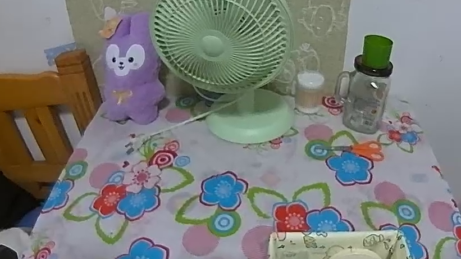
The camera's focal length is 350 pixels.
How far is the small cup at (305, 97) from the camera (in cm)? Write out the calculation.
True span ≈ 8.9 cm
Edge pixels: (303, 113), (311, 71)
Apparent span = √((311 − 303)² + (113 − 71)²) = 43 px
Distance from the camera = focal length × true span ÷ apparent span = 350 × 8.9 ÷ 43 = 72.4 cm
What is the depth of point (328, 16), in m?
0.641
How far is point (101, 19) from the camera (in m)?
0.631
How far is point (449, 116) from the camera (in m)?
0.799
